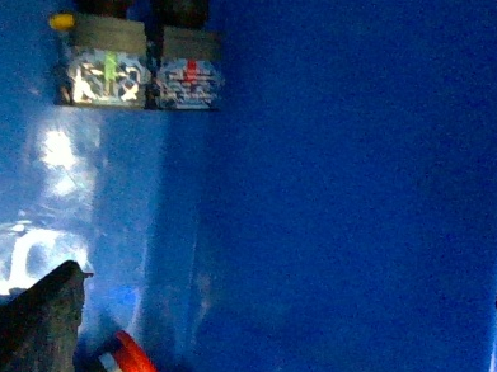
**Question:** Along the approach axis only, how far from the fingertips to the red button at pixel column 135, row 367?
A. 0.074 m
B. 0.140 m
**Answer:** A.

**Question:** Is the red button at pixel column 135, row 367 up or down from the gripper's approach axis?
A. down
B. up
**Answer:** A.

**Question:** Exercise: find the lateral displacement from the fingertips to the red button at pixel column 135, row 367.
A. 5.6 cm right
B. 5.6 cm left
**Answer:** B.

